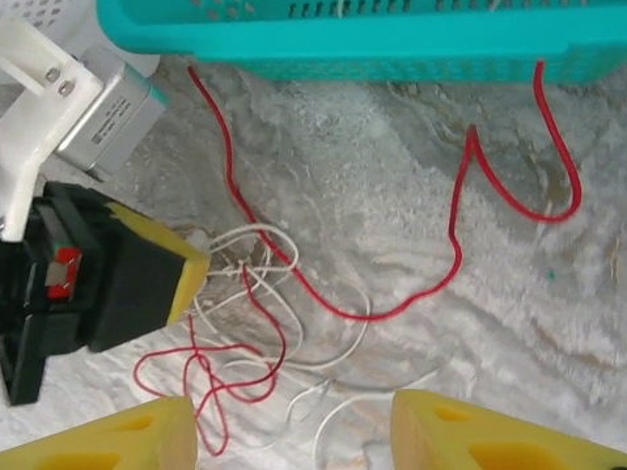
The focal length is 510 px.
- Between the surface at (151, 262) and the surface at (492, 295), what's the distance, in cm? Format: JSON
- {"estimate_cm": 16.1}
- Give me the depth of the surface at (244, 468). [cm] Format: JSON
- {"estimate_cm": 27.4}
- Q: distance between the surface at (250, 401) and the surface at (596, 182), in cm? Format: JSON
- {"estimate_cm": 20.7}
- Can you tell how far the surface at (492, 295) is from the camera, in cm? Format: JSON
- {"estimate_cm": 25.2}
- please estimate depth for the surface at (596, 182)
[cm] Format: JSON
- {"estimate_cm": 24.7}
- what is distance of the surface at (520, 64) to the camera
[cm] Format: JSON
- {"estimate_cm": 22.7}
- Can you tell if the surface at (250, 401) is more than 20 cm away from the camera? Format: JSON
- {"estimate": true}
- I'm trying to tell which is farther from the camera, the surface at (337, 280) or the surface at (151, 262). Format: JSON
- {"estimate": "surface at (337, 280)"}
